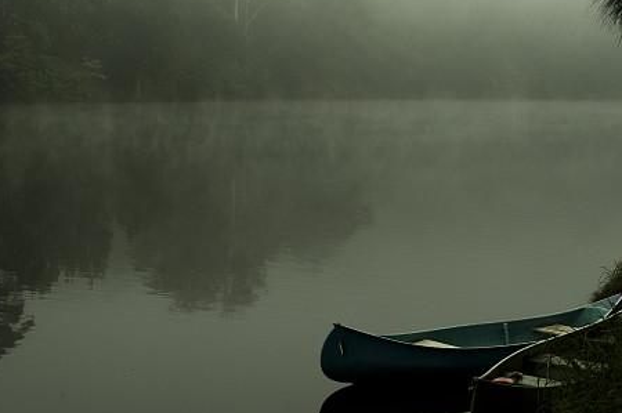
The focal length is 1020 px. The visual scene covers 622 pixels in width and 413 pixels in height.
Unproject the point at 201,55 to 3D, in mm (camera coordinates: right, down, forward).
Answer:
(-8443, -11566, 78005)

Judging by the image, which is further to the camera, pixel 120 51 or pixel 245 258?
pixel 120 51

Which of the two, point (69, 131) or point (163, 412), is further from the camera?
point (69, 131)

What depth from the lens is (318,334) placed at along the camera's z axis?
13225 millimetres

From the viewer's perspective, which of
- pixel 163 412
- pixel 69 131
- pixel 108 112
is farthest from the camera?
pixel 108 112

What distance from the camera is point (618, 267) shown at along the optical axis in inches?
581

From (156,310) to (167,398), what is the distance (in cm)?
404

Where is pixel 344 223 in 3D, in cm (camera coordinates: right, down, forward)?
(76, 38, 2342)

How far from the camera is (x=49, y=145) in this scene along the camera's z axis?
131 ft

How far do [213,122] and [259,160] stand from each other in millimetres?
22521

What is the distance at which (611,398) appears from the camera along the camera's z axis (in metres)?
7.26

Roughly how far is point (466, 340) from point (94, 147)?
1226 inches

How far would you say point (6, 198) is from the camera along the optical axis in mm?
25311

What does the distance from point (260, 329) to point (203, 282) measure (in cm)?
327

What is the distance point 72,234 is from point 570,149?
30.4 meters

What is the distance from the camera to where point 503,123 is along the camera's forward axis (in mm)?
68373

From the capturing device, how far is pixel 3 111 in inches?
2359

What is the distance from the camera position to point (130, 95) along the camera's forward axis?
72.2 meters

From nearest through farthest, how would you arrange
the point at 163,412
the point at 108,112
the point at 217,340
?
1. the point at 163,412
2. the point at 217,340
3. the point at 108,112

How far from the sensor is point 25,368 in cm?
1116

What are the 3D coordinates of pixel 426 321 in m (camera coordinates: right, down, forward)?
(1.59, 1.59, 14.31)

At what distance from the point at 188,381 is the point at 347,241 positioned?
33.4ft
